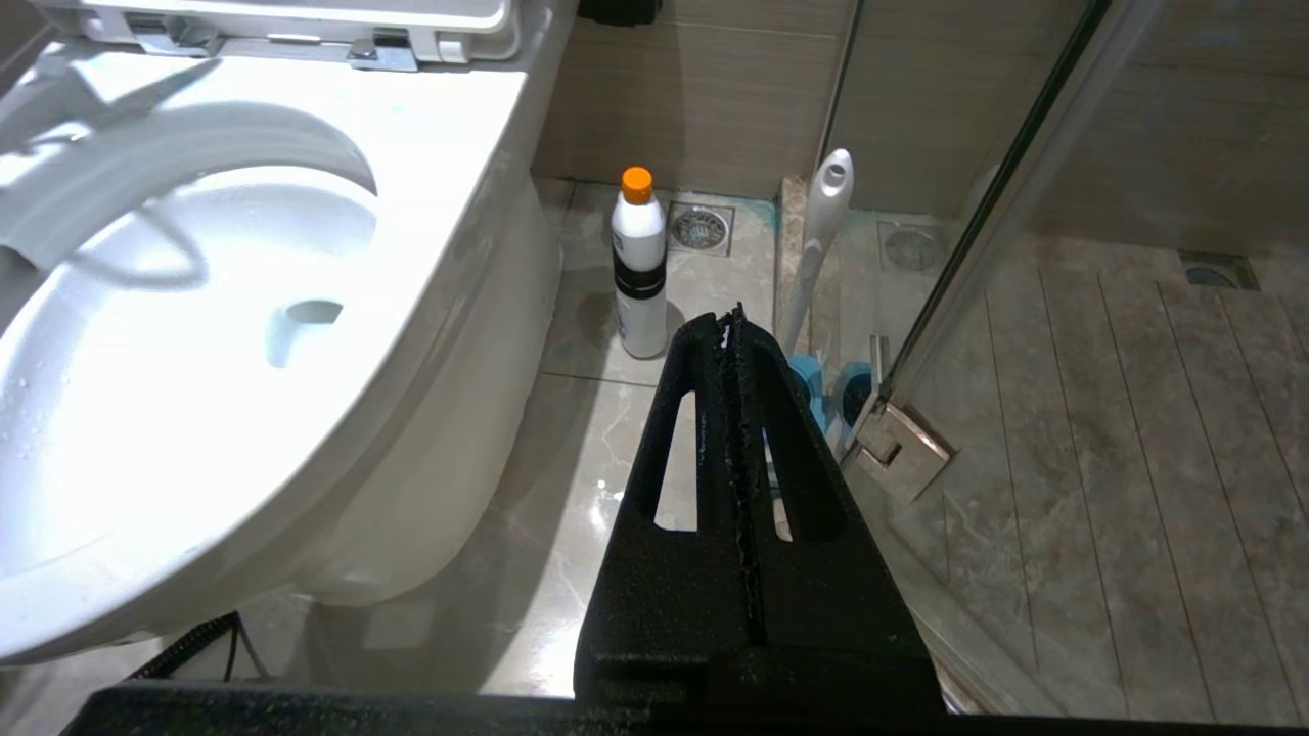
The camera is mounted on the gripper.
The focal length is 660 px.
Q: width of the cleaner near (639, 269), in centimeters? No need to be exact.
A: 6
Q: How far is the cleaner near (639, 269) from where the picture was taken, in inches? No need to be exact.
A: 30
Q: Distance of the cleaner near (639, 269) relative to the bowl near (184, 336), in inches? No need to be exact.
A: 17
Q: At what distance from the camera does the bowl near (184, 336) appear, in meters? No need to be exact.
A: 0.59
